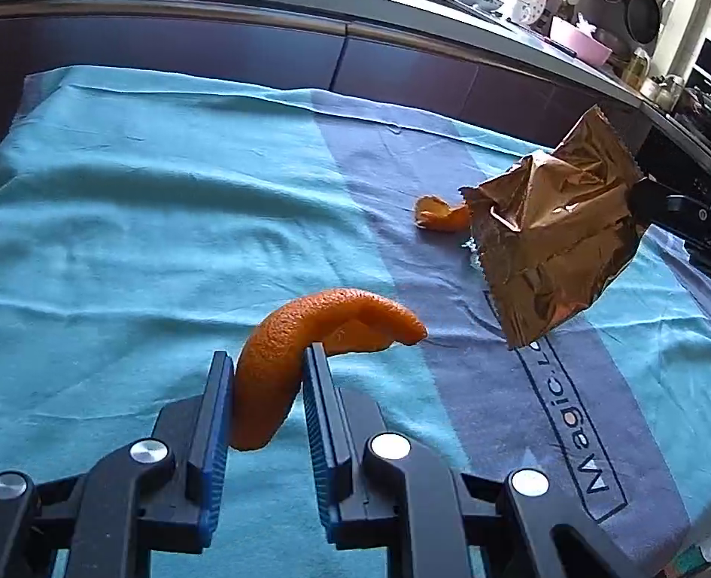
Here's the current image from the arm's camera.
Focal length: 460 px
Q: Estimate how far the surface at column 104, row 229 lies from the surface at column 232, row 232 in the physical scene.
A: 0.071 metres
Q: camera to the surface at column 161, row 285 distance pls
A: 0.201 metres
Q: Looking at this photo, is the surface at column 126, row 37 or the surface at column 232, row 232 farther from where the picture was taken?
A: the surface at column 126, row 37
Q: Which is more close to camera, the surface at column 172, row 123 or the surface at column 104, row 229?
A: the surface at column 104, row 229
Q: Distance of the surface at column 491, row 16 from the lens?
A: 1.250 metres
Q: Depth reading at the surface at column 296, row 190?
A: 0.291 metres
